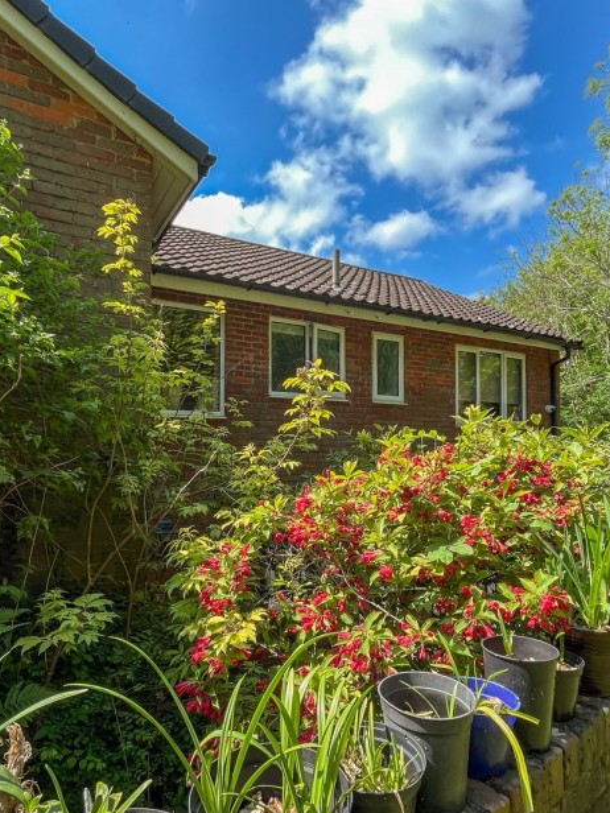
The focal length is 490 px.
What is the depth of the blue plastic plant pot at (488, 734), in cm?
186.2
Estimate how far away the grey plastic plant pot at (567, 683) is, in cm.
226.2
